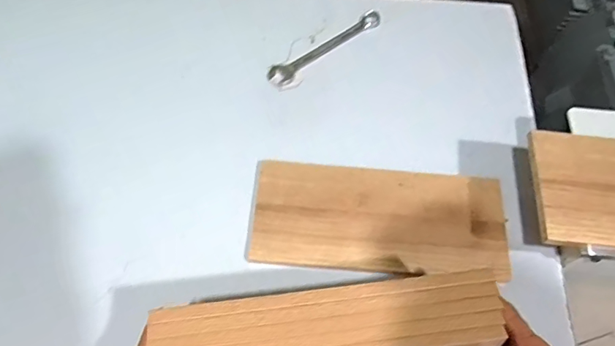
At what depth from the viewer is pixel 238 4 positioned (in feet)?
2.527

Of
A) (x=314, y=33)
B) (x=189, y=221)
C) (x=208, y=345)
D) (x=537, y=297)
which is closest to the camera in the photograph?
(x=208, y=345)

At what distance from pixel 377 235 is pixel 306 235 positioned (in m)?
0.084

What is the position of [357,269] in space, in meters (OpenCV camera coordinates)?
(0.058, 0.112, 0.556)

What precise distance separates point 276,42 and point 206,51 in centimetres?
10.3

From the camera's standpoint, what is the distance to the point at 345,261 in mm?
556

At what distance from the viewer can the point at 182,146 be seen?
647mm

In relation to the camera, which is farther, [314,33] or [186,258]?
[314,33]

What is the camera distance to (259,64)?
0.702 m

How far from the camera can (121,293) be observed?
1.847 ft

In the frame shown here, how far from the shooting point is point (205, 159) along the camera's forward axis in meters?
0.642

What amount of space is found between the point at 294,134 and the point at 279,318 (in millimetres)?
320

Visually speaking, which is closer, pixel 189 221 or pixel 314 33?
pixel 189 221

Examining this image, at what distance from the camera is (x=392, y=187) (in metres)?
0.599

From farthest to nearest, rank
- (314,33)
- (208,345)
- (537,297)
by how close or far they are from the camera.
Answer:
(314,33) > (537,297) > (208,345)

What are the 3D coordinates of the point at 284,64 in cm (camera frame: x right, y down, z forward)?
(-3.4, -15.4, 70.0)

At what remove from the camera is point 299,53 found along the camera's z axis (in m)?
0.713

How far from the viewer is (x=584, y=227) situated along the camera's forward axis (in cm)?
48.4

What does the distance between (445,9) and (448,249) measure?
0.406 m

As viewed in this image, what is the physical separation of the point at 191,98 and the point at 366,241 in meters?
0.314

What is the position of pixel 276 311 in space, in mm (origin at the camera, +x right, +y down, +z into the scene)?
(-27, 118, 409)

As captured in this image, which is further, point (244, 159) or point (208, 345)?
point (244, 159)

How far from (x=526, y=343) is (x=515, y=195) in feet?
0.806
